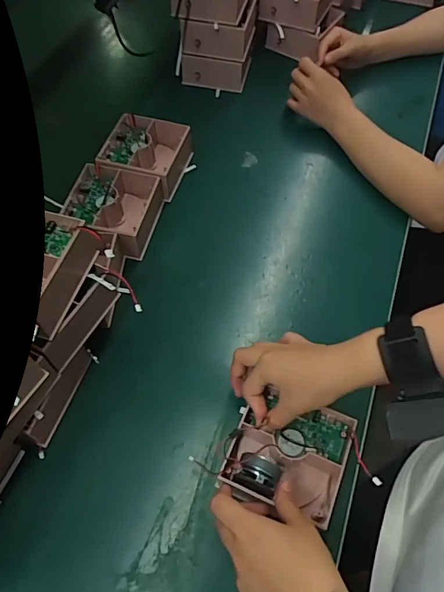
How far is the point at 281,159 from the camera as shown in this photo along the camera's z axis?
2.118 ft

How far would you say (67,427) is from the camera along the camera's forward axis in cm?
43.3

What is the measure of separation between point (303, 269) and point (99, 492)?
1.107 feet

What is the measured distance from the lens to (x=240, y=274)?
557mm

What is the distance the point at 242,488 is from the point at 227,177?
0.42 meters

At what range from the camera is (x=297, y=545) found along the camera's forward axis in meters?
0.30

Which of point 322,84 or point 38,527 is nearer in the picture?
point 38,527

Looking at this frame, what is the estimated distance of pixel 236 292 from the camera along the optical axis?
1.803 ft

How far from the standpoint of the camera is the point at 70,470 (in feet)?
1.37

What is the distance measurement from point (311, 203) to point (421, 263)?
288mm

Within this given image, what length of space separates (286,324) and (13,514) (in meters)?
0.33

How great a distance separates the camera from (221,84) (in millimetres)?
714

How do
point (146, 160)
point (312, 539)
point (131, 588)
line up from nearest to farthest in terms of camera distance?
point (312, 539)
point (131, 588)
point (146, 160)

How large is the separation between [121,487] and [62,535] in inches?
2.45

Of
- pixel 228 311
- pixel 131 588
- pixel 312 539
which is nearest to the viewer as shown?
pixel 312 539

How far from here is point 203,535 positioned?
1.327 feet

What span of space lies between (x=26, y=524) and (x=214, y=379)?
223 mm

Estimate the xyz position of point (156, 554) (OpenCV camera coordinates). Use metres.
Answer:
(-0.058, 0.230, 0.392)

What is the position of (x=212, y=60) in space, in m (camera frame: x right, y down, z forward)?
(-0.015, -0.366, 0.687)

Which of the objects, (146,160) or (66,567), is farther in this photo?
(146,160)

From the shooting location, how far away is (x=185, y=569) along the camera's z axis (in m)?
0.39

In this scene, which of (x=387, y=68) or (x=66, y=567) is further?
(x=387, y=68)

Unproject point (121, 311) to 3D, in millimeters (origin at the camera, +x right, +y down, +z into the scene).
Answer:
(-117, 19, 514)
